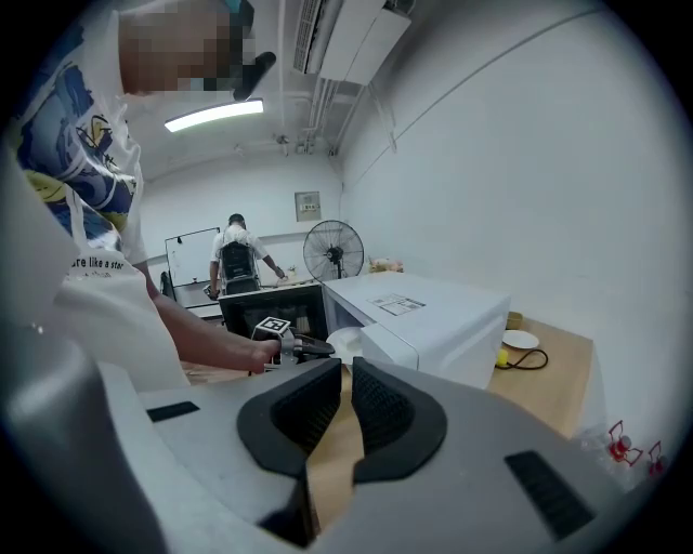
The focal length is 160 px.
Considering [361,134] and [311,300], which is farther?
[361,134]

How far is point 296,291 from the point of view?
1.646ft

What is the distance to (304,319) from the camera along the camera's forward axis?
0.532 metres

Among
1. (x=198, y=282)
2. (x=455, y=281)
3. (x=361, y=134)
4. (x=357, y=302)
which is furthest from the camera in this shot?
(x=198, y=282)

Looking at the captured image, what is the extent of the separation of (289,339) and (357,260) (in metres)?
1.619

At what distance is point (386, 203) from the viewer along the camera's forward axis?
1.633m

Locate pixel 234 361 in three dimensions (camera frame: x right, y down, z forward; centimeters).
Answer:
(-21.1, 15.9, 25.0)

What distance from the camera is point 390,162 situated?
55.23 inches

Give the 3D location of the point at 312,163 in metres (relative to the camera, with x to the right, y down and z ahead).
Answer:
(-0.646, -2.082, 2.633)

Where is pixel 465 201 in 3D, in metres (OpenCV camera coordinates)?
(0.707, -0.453, 0.813)

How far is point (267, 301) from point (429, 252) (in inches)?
45.95

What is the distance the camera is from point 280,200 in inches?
101.69

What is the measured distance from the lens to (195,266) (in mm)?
2191

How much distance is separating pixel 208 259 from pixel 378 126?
3.104m

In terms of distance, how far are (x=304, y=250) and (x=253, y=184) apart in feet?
6.100

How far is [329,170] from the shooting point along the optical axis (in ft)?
9.006

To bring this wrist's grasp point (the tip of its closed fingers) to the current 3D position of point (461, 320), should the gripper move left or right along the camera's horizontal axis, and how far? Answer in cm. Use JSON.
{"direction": "right", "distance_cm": 15.9}

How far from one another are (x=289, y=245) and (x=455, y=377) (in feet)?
9.540

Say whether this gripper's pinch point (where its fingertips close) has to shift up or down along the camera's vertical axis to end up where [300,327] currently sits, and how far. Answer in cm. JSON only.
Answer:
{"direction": "down", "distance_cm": 11.9}

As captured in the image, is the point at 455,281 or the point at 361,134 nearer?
the point at 455,281

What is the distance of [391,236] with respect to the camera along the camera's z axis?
64.81 inches

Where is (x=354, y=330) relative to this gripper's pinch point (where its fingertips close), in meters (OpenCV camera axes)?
(0.027, 0.098, 0.341)

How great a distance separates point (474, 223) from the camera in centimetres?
78.8

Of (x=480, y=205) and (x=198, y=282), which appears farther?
(x=198, y=282)

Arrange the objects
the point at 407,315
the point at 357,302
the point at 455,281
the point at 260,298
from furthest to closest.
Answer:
the point at 455,281, the point at 260,298, the point at 357,302, the point at 407,315

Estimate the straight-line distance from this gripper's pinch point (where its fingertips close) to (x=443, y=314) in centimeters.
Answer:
18.1

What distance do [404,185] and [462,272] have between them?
897mm
